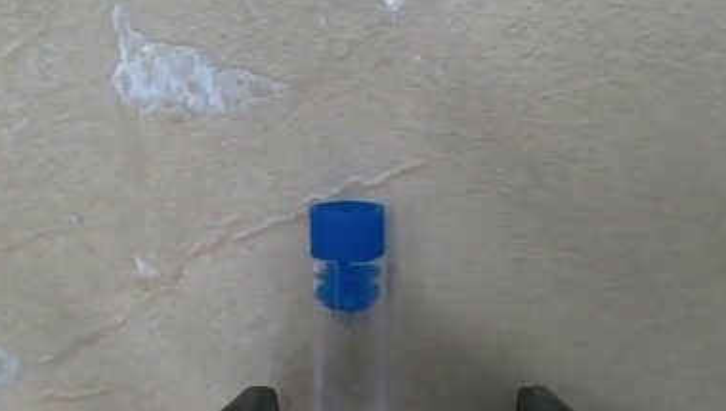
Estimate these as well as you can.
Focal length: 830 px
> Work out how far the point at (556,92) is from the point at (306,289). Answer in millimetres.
55 mm
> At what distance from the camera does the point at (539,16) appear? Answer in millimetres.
138 mm
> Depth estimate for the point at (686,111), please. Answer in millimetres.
137 mm
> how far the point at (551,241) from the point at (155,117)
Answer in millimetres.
72 mm
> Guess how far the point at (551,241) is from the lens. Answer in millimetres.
144 mm
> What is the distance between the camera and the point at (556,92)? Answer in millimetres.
139 mm
